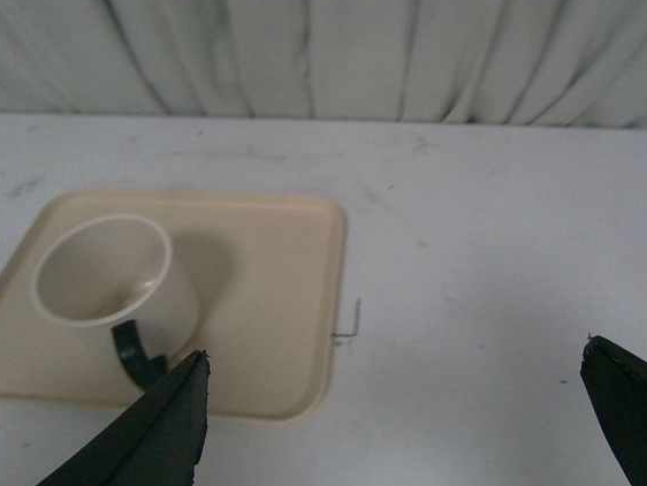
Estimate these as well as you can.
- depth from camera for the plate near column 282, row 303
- 395 millimetres
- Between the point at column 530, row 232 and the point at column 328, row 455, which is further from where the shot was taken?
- the point at column 530, row 232
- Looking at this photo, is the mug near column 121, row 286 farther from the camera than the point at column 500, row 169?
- no
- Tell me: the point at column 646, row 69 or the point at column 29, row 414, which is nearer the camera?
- the point at column 29, row 414
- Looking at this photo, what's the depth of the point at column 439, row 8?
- 395 millimetres
